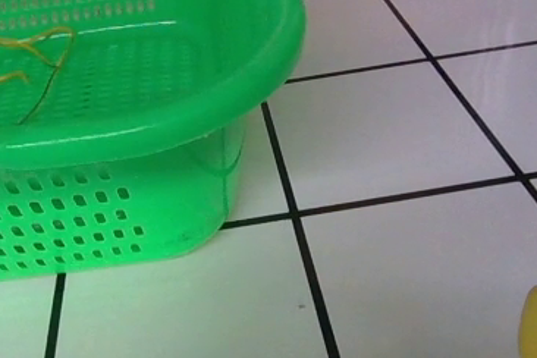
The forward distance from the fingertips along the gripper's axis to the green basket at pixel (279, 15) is 114 millimetres.
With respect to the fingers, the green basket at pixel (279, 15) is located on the right.
